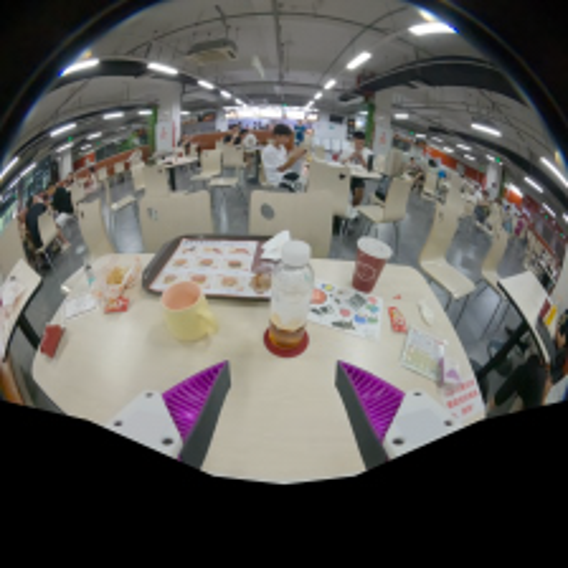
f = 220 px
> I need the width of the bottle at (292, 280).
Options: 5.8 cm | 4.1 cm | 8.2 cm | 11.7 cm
5.8 cm
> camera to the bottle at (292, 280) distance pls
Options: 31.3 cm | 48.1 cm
31.3 cm
